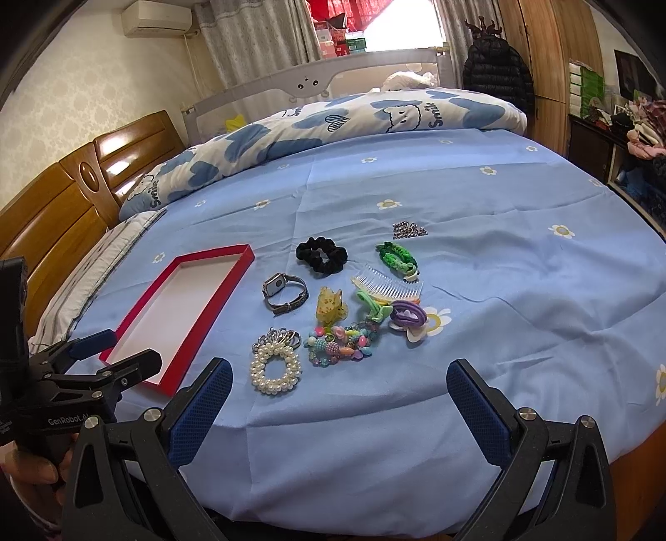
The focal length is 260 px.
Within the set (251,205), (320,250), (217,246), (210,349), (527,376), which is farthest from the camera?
(251,205)

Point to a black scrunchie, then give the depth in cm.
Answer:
[321, 255], 39.2 cm

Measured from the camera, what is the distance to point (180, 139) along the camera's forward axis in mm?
1444

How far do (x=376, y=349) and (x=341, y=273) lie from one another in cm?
13.6

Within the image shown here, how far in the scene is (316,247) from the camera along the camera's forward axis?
1.300 feet

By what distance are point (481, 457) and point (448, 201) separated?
0.439 meters

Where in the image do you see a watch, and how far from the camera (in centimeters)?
[285,291], 35.3 centimeters

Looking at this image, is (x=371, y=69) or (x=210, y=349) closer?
(x=210, y=349)

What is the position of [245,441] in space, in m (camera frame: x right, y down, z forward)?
(-0.086, 0.143, 0.193)

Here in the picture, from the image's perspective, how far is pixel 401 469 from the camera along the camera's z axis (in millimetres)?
156

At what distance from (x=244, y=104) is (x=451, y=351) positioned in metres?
1.912

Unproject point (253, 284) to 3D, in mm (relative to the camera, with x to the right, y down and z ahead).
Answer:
(-131, -2, 380)

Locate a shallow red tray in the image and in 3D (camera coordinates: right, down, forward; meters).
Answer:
[233, 274], at (-0.165, -0.018, 0.380)

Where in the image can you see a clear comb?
[389, 285]

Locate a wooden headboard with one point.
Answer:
(75, 195)

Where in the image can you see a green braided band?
(397, 256)

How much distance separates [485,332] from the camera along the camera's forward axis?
0.216 meters

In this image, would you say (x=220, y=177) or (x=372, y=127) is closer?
(x=372, y=127)

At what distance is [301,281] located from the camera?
348mm

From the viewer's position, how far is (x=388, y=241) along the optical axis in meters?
0.390

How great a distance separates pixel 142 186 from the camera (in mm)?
907

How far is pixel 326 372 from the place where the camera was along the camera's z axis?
241 mm

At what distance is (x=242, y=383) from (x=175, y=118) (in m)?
2.118
